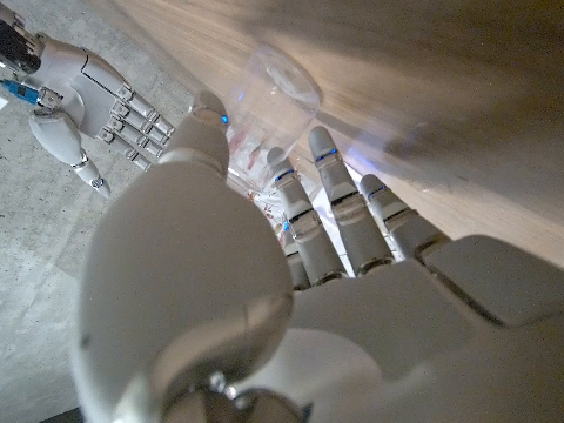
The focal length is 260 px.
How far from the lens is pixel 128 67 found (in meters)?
0.72

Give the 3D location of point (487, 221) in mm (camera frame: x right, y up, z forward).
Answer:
(121, -6, 157)

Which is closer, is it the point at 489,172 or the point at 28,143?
the point at 489,172

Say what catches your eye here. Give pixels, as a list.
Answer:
- bottle [273,100]

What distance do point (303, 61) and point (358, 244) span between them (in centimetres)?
8.7

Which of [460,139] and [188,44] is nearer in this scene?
[460,139]

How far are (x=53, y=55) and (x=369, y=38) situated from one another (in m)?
0.36

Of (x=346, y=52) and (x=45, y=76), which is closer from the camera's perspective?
(x=346, y=52)

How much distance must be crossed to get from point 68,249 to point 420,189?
3.505ft

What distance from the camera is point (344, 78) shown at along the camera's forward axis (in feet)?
0.40

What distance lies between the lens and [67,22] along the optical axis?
1.960ft

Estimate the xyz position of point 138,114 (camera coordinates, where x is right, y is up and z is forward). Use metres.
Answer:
(-0.210, 0.129, 0.379)

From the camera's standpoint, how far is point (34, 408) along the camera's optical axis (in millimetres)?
1110

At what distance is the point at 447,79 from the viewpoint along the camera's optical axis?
0.265 feet

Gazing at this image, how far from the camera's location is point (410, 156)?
0.15 meters

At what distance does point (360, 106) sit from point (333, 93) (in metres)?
0.02

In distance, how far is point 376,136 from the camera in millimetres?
156

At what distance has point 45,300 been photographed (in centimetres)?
89.6
